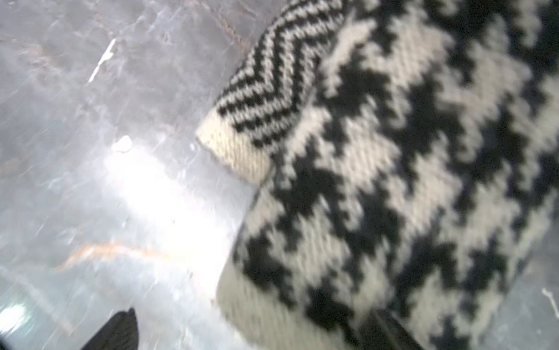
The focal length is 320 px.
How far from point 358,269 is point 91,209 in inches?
6.09

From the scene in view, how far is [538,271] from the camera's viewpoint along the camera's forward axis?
0.573 ft

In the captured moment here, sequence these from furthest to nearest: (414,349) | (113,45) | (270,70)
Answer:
(113,45) → (270,70) → (414,349)

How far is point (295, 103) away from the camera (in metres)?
0.137

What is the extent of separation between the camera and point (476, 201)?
10.4 cm

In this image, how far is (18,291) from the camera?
188 mm

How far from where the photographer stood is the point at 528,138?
4.10 inches

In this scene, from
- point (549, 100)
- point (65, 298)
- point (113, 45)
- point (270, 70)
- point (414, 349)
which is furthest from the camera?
point (65, 298)

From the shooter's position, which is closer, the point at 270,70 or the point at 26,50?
the point at 270,70

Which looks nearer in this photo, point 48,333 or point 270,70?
point 270,70

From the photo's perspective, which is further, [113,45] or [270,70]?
[113,45]

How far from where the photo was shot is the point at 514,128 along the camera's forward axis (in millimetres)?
103

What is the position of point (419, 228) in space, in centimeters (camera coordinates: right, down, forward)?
(4.2, 1.4, 10.2)

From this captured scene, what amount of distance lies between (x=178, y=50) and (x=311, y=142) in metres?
0.105

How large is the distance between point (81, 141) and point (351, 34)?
0.156m

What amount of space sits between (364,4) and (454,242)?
7.6 centimetres

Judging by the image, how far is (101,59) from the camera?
0.547 ft

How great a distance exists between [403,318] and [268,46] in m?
0.109

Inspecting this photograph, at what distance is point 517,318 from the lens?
178 millimetres

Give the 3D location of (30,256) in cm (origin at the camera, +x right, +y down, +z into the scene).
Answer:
(-15.1, 4.5, 18.4)

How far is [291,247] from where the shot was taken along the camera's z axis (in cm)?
10.2

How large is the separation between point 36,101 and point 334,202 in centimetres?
18.0

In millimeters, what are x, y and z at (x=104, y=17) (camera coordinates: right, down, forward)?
(-98, -82, 164)
